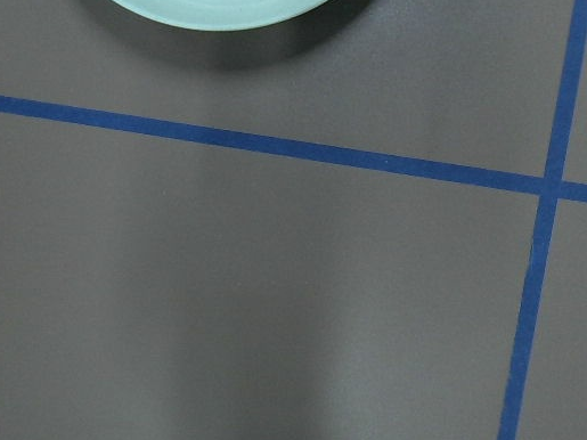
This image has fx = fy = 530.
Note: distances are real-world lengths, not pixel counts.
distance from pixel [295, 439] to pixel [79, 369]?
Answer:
About 142 mm
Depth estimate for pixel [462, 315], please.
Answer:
About 314 mm
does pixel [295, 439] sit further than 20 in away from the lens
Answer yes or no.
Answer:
No
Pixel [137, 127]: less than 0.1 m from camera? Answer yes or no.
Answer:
No
